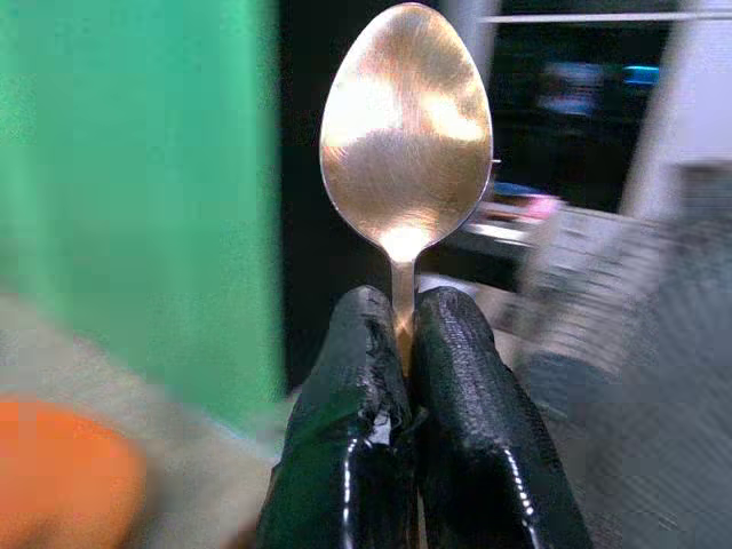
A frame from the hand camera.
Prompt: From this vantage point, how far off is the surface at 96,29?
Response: 250 millimeters

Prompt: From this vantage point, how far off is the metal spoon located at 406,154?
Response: 117 millimeters

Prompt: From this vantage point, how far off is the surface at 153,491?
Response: 267 millimeters

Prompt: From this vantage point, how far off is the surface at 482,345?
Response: 73 millimeters

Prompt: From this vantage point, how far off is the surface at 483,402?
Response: 62 millimeters

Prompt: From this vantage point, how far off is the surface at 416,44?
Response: 115 millimeters

